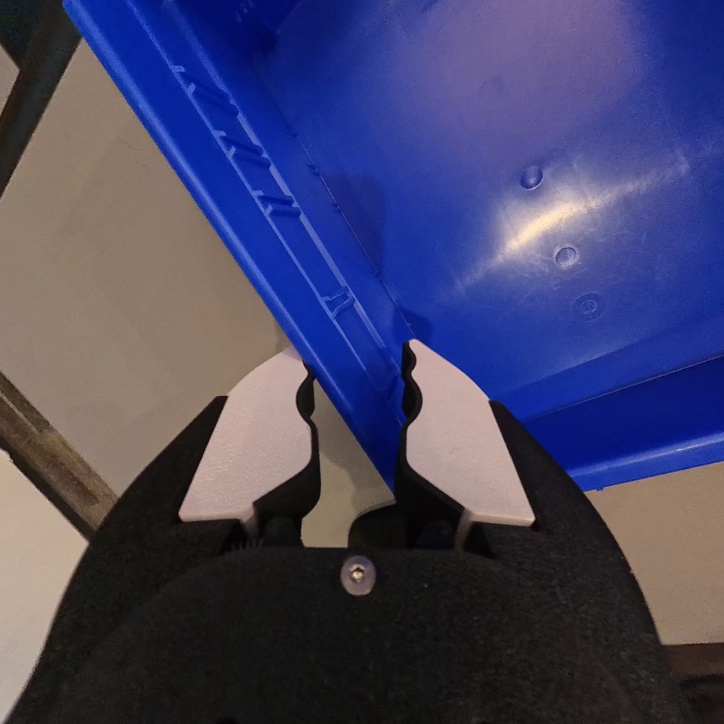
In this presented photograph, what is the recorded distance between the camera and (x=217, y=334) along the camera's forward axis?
0.239 m

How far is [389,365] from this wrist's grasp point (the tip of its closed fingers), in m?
0.020

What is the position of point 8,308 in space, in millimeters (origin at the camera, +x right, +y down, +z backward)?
(-334, -50, -287)

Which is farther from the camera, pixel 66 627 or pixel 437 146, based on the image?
pixel 437 146

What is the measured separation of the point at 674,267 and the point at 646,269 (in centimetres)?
1.2

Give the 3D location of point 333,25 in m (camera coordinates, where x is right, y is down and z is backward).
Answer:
(-0.014, -0.162, -0.146)

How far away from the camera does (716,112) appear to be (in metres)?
0.127

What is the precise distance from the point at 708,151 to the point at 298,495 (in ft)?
0.704

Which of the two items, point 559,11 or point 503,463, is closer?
point 503,463

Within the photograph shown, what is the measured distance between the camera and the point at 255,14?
0.462 feet

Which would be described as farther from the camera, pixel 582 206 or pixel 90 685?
pixel 582 206

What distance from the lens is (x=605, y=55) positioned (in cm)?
12.9

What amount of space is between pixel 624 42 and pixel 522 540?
0.196m

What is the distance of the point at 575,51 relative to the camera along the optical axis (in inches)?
5.13

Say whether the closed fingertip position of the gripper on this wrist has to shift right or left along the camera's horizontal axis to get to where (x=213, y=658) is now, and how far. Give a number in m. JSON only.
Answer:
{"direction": "left", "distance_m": 0.019}

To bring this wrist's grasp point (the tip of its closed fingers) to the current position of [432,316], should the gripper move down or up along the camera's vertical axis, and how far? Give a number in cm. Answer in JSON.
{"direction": "up", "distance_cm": 2.0}

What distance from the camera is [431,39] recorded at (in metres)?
0.140

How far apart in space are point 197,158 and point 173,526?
10.8 cm

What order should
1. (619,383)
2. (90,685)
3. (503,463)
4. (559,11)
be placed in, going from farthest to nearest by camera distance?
(619,383), (559,11), (503,463), (90,685)

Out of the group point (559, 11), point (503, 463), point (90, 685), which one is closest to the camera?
point (90, 685)

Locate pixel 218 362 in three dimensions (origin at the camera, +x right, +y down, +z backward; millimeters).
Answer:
(-117, 0, -249)

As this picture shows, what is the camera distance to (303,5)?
0.479ft

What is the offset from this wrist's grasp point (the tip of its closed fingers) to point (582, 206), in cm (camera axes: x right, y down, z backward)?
(11.0, -6.9, -0.5)

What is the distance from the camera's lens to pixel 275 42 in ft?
0.504

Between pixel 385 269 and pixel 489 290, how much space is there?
0.203 ft

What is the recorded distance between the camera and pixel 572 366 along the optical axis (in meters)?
0.178

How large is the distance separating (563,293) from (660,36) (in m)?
0.105
